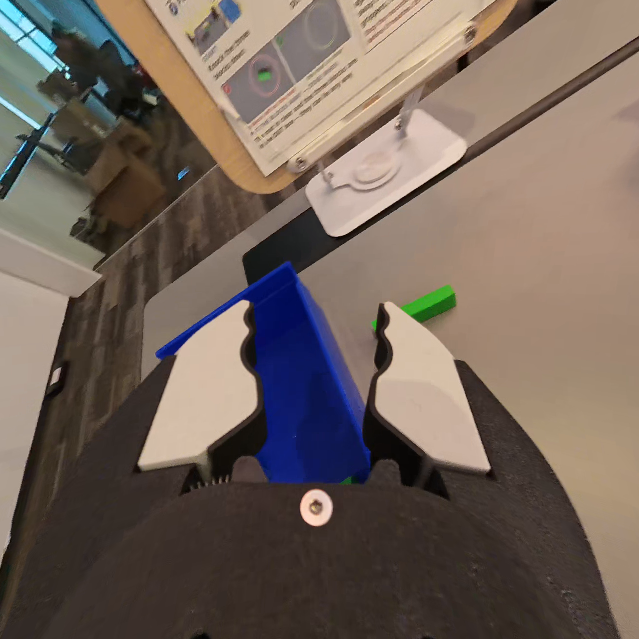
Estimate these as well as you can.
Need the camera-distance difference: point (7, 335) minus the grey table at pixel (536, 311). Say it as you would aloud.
Seventy-five inches
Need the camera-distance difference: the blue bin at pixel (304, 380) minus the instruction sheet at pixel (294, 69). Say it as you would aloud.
Three inches
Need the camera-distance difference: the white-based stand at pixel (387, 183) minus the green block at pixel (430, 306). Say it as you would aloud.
Five inches
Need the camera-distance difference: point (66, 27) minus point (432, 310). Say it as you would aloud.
One hundred forty-six inches
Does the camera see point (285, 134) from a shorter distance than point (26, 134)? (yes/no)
Yes
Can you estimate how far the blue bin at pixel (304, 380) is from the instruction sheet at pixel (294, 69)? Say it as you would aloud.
Thirteen inches
